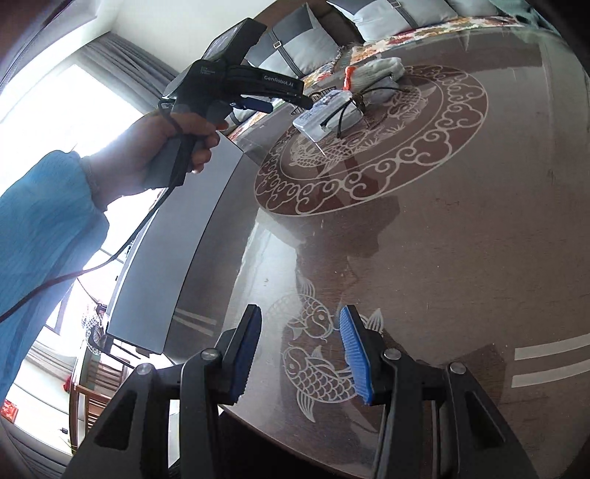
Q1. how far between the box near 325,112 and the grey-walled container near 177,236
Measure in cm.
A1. 31.3 cm

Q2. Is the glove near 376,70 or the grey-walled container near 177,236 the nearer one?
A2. The glove

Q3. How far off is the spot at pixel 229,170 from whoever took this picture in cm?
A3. 48.5 cm

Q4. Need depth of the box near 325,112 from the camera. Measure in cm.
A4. 26.0 cm

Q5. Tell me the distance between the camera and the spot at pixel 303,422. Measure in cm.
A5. 11.6 cm

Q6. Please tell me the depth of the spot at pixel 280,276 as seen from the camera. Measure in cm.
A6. 20.0 cm

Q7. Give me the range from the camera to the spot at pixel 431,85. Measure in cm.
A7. 19.2 cm

